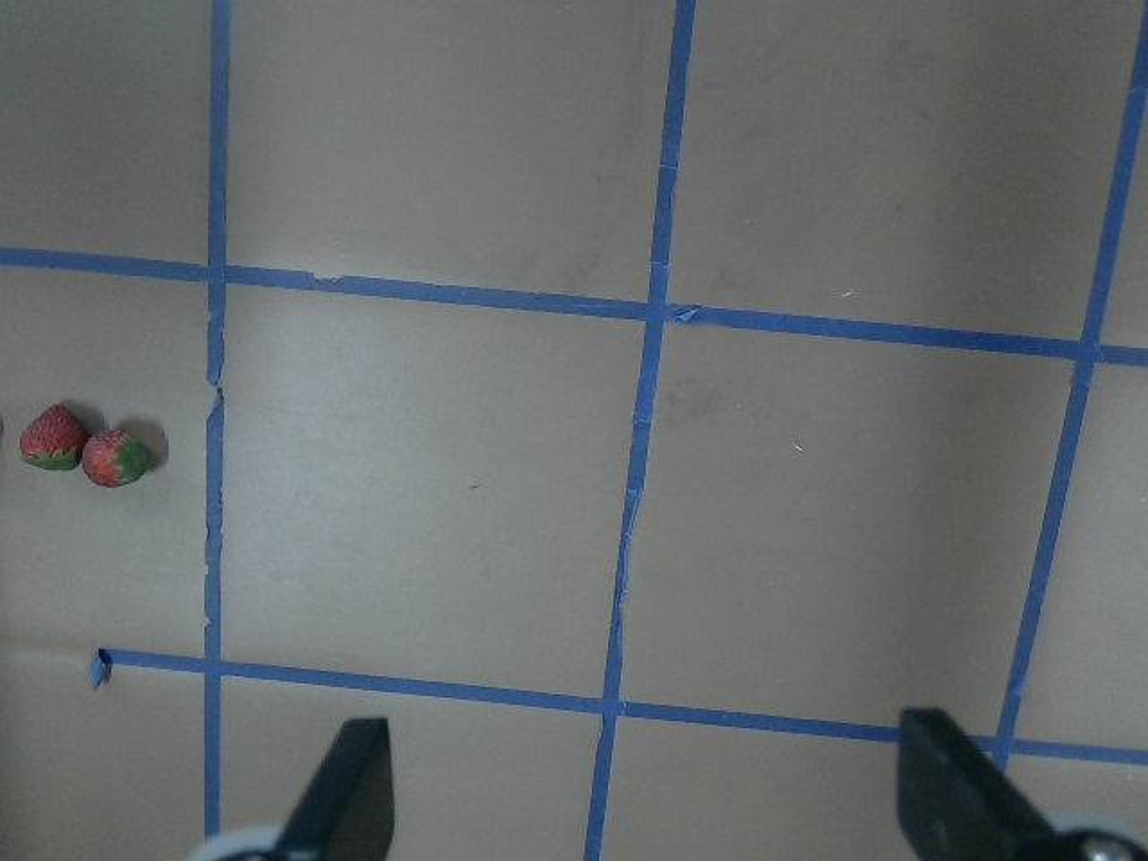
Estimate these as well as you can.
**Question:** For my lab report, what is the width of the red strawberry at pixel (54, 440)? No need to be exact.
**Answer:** 3 cm

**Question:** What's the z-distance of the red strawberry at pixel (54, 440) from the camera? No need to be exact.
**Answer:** 46 cm

